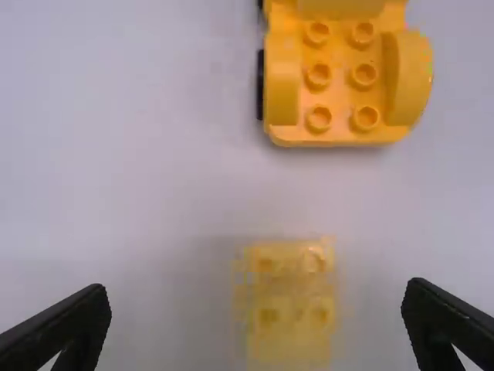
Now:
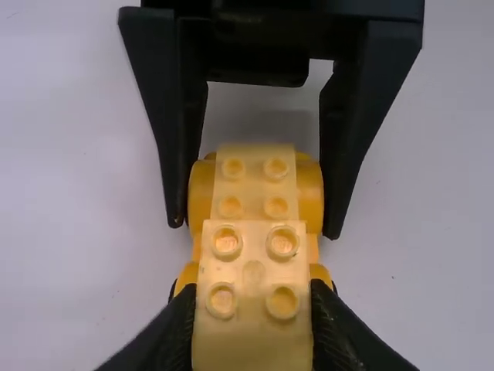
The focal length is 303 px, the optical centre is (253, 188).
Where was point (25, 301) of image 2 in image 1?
[97, 113]
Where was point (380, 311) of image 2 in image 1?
[435, 99]
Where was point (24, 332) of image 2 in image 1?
[104, 138]
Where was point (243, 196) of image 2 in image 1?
out of view
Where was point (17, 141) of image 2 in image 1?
out of view
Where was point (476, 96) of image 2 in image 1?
out of view
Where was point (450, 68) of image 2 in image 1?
out of view
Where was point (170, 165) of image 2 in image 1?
out of view
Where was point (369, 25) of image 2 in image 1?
out of view
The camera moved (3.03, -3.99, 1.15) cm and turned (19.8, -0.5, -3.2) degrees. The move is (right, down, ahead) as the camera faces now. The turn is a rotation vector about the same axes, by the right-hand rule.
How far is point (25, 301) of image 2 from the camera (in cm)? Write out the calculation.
Same point in image 1: (97, 113)
Lens distortion: small
With the camera's turn undone = (97, 113) rotated by (-19.8, 0.5, 3.2) degrees = (106, 211)
Disparity in y = 211 - 301 = -90 px
Pixels from centre = 211 - 188 = 23 px
Depth = (focal length · move down - pixels from centre · move ahead) / disparity = (303 · (-3.99) - 23 · 1.15) / (-90) = (-1208.97 - 26.45) / (-90) = -1235.42 / (-90) = 13.7 cm
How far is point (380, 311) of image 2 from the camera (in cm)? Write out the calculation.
Same point in image 1: (435, 99)
Lens distortion: small
With the camera's turn undone = (435, 99) rotated by (-19.8, 0.5, 3.2) degrees = (434, 216)
Disparity in y = 216 - 311 = -95 px
Pixels from centre = 216 - 188 = 28 px
Depth = (focal length · move down - pixels from centre · move ahead) / disparity = (303 · (-3.99) - 28 · 1.15) / (-95) = (-1208.97 - 32.2) / (-95) = -1241.17 / (-95) = 13.1 cm
